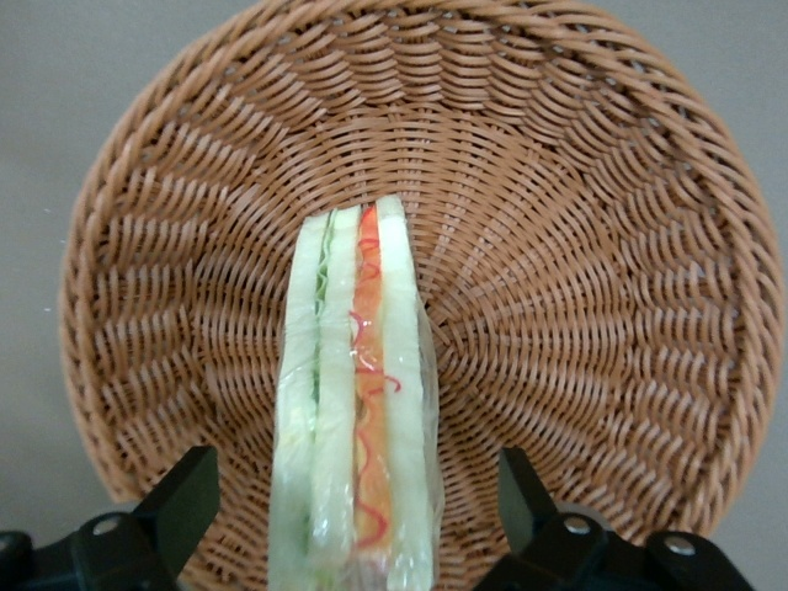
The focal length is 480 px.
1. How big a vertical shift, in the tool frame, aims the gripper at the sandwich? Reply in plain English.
A correction of 1.7 cm up.
